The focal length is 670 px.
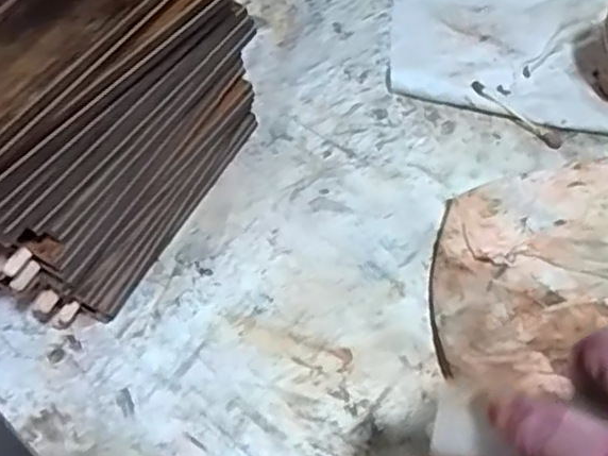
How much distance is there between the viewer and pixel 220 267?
1.565 feet

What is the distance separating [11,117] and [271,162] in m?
0.222

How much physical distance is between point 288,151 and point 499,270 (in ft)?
0.616

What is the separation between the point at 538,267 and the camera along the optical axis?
417 mm

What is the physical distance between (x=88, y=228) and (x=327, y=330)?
0.529 feet

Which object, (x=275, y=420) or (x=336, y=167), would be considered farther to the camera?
(x=336, y=167)

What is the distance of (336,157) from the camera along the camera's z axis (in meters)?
0.509

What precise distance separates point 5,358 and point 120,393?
8.8cm

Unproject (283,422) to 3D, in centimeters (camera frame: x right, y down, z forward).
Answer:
(-1.2, 11.8, 42.0)

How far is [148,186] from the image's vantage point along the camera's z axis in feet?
1.433

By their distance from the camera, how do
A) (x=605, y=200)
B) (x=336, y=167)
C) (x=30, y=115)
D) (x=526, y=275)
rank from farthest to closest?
1. (x=336, y=167)
2. (x=605, y=200)
3. (x=526, y=275)
4. (x=30, y=115)

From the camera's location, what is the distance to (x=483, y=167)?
0.482 m

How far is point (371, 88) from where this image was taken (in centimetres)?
53.4

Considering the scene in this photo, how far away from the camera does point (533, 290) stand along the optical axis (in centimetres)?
40.1

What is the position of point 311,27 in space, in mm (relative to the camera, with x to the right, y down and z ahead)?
(7, -176, 577)

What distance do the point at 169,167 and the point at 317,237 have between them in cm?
11.3

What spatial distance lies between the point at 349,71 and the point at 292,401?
26.8cm

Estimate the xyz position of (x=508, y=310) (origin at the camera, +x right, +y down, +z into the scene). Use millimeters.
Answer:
(122, 49, 395)

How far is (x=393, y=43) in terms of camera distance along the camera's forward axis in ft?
1.816

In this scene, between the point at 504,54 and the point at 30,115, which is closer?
the point at 30,115

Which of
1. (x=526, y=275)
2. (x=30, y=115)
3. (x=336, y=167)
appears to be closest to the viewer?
(x=30, y=115)

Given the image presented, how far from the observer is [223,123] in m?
0.480

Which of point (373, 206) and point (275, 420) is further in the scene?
point (373, 206)
